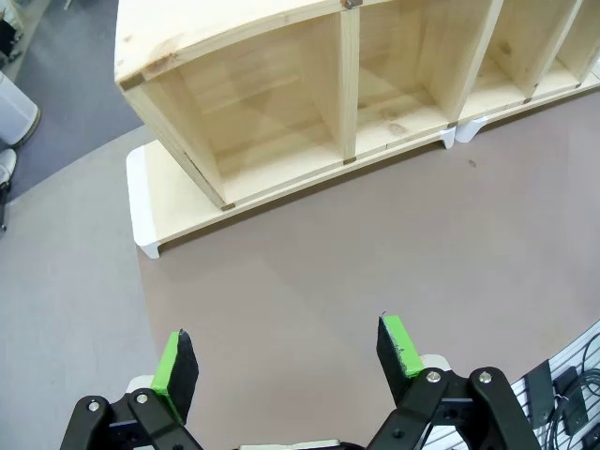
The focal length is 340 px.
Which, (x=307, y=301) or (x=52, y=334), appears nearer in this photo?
(x=307, y=301)

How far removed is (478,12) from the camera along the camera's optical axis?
0.993ft

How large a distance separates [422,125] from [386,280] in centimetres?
24.7

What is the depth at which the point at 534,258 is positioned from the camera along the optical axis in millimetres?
469

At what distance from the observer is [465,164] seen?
536mm

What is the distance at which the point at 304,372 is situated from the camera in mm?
463

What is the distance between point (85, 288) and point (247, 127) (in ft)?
4.601

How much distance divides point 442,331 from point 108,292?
4.835 feet

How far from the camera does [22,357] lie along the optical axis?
4.435ft

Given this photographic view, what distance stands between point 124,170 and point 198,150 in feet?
4.842

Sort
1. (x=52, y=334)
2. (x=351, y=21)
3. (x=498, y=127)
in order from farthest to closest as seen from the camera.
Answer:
1. (x=52, y=334)
2. (x=498, y=127)
3. (x=351, y=21)

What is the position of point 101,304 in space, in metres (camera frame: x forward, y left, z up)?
(1.395, 0.935, -0.351)

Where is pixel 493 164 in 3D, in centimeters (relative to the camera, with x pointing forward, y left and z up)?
(53.0, -34.5, 11.6)

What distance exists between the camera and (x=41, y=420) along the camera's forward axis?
4.021 feet

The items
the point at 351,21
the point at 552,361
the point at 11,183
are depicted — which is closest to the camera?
the point at 351,21

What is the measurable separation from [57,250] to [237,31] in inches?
71.95

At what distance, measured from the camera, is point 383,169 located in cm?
54.9

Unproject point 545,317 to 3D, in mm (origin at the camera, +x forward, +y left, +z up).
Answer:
(436, -396, -141)

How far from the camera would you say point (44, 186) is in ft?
5.532

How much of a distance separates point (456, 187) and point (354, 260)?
0.214 m

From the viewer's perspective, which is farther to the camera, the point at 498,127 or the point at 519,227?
the point at 498,127

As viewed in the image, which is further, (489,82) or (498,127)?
(498,127)

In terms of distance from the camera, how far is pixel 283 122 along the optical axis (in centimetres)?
52.2
